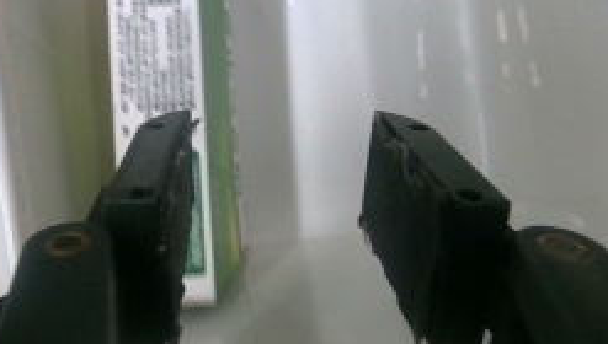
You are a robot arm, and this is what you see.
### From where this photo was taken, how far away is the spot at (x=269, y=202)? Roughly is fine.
About 250 millimeters

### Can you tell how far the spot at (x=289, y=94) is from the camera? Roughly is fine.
About 247 millimeters

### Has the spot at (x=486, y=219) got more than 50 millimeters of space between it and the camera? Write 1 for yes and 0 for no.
1

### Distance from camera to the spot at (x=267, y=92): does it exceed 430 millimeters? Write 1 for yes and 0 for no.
0

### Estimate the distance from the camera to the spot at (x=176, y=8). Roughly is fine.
About 129 millimeters

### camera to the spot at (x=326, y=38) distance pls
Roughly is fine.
About 247 millimeters

